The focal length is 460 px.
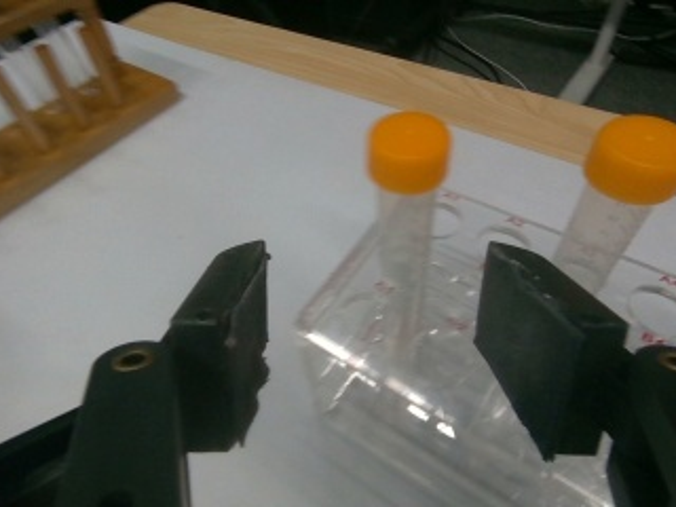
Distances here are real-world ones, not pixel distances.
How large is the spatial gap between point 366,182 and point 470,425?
0.185 meters

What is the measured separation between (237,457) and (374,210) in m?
0.149

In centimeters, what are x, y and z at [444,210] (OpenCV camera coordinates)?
(3.8, -1.6, 16.6)

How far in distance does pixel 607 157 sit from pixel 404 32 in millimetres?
1553

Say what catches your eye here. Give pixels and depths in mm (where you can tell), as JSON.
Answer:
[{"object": "clear rack", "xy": [381, 349]}, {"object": "orange-capped tube", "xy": [406, 212], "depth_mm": 123}]

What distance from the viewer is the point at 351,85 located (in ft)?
1.274

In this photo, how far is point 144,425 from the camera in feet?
0.177

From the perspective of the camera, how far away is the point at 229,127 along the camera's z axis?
326 mm

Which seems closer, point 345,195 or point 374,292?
point 374,292

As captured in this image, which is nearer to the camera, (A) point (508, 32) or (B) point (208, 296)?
(B) point (208, 296)

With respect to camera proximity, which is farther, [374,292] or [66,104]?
[66,104]

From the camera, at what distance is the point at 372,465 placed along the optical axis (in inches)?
7.01

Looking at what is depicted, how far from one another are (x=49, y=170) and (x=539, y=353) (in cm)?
31.6

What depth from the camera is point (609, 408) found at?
7.0cm

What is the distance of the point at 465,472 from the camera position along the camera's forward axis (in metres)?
0.174

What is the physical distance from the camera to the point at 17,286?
0.245 m

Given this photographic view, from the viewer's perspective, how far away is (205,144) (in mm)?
316

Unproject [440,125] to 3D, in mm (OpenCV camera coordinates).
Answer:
(25, -32, 114)
